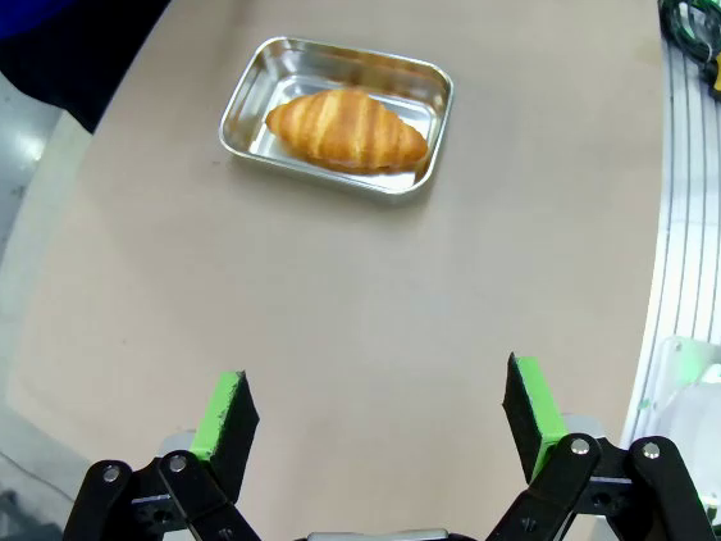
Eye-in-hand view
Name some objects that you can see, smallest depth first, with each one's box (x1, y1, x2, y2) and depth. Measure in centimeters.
- golden brown croissant: [266, 88, 428, 172]; 39.2 cm
- silver metal tray: [219, 37, 453, 201]; 43.4 cm

